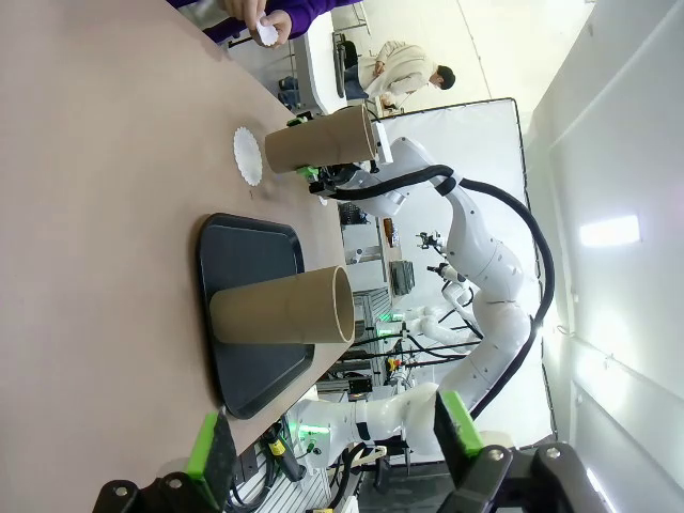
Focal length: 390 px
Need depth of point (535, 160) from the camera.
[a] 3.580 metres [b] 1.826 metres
[a]
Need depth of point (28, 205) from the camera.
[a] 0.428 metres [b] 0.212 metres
[b]
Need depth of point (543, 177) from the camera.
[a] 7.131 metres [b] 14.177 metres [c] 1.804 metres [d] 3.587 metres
[d]
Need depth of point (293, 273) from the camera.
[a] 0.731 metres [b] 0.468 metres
[a]
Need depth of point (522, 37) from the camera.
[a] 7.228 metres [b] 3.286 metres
[b]
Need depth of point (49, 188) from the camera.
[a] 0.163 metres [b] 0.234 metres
[b]
